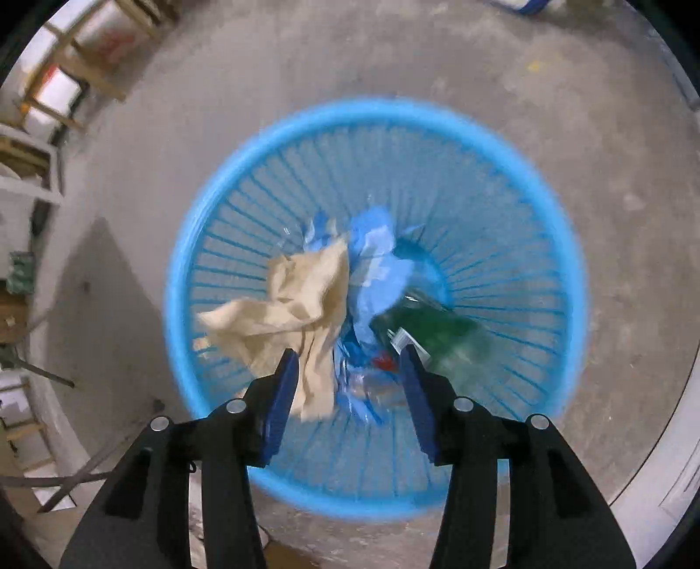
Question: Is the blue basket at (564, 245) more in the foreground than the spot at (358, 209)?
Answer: yes

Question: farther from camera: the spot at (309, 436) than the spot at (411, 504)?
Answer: yes

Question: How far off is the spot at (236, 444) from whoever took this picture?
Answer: Its depth is about 2.4 inches.

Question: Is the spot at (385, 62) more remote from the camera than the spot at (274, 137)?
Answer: yes

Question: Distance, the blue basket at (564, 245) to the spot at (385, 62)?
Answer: I'd say 18.2 inches.

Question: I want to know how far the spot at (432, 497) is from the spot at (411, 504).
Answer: roughly 0.5 inches

